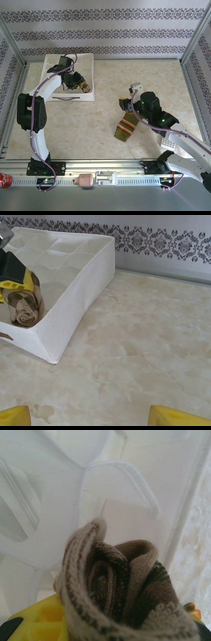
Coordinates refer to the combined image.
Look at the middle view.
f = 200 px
- the box at (72, 312) distance from viewpoint: 40.0 centimeters
- the box at (72, 312) lateral position vs fingertips: Left by 2.9 centimeters
